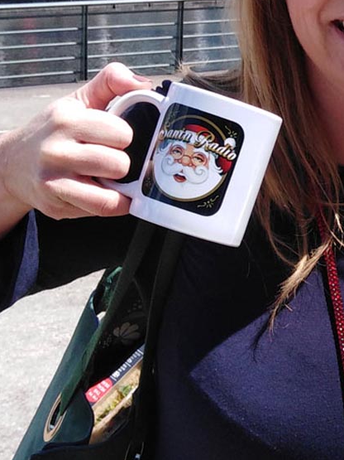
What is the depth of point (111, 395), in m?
1.303
